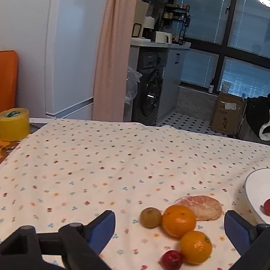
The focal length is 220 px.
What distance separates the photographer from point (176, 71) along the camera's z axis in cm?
246.3

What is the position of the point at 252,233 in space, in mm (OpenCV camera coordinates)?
(55, 46, 87)

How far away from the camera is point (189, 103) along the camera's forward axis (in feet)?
9.213

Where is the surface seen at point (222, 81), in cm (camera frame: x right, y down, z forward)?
(108.5, -70.1, 261.1)

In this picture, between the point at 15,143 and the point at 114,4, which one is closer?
the point at 15,143

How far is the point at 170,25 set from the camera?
260.0 centimetres

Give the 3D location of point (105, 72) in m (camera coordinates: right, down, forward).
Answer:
(-0.171, -0.351, 1.213)

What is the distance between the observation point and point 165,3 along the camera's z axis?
2.467 meters

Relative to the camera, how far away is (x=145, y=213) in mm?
264

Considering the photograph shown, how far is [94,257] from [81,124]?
0.486 metres

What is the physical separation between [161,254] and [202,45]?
279.0 centimetres

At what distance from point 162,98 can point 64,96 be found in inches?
57.26

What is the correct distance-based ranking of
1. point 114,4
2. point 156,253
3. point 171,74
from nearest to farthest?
point 156,253 < point 114,4 < point 171,74

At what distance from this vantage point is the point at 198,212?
28.4 cm

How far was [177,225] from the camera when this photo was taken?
24.2 centimetres

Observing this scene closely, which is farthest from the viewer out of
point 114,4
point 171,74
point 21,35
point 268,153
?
point 171,74

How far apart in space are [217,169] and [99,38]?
0.977m

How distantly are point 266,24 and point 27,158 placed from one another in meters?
2.831

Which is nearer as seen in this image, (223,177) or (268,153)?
(223,177)

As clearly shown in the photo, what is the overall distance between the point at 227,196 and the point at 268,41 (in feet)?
8.710

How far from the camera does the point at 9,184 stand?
30.5 cm

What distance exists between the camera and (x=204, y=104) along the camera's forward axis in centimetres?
269.6

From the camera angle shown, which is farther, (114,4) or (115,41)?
(115,41)
